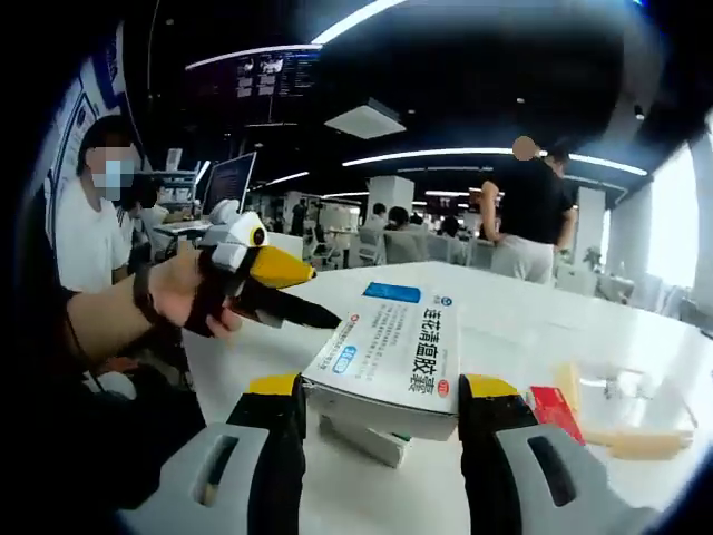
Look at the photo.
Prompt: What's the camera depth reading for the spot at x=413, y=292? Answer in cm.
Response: 19.2 cm.

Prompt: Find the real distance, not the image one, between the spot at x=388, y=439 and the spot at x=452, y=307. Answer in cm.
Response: 10.8 cm.

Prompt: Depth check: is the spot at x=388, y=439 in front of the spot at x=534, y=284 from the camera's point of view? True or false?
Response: True.

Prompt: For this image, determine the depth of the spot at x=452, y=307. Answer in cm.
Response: 17.4 cm.

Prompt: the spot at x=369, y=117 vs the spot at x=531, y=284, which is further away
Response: The spot at x=369, y=117.

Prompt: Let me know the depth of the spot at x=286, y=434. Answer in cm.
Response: 6.1 cm.

